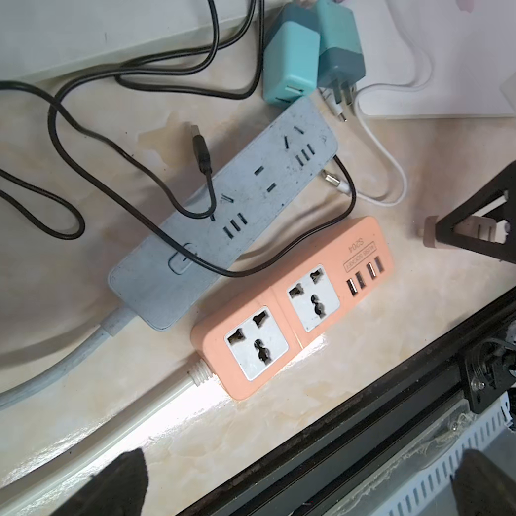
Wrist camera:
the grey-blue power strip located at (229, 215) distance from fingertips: 5.8 inches
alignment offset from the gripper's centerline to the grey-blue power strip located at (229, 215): left: 1.6 inches and up: 1.3 inches
